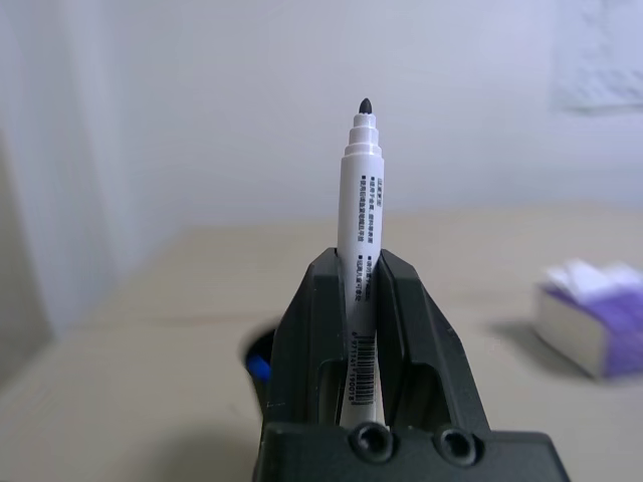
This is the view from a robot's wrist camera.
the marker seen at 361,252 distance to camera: 12 centimetres
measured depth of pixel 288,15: 85 centimetres
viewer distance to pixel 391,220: 91 centimetres
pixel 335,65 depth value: 88 centimetres
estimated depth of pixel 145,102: 87 centimetres
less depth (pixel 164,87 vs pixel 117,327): pixel 117,327
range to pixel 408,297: 10 centimetres
